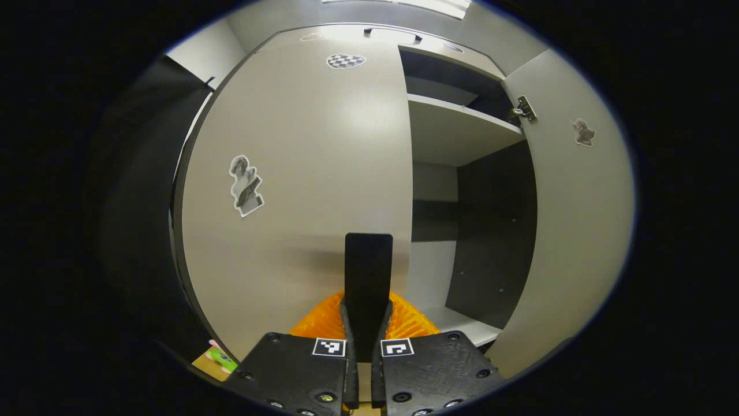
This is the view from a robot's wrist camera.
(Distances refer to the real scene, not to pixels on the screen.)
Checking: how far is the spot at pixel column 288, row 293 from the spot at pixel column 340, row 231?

8.3cm

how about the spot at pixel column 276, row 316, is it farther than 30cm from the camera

No

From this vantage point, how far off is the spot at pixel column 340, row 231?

14.9cm

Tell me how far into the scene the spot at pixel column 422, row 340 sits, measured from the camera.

6.3cm

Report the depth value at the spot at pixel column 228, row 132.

13.7cm

